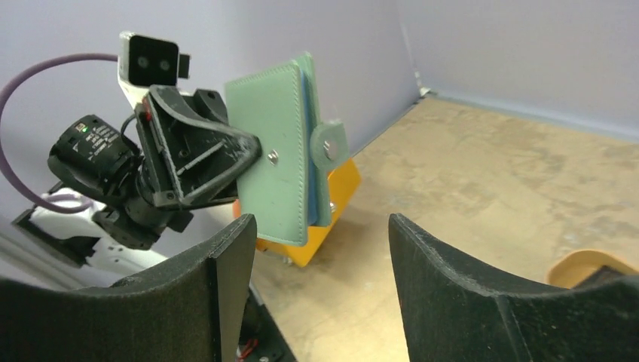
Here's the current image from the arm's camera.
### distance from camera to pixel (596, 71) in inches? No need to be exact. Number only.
23

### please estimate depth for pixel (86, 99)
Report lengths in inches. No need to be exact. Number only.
24

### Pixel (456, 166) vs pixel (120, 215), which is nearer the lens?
pixel (120, 215)

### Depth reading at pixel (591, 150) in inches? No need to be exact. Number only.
24

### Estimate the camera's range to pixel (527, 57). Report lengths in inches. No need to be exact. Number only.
27

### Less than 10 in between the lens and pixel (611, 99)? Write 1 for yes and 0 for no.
0

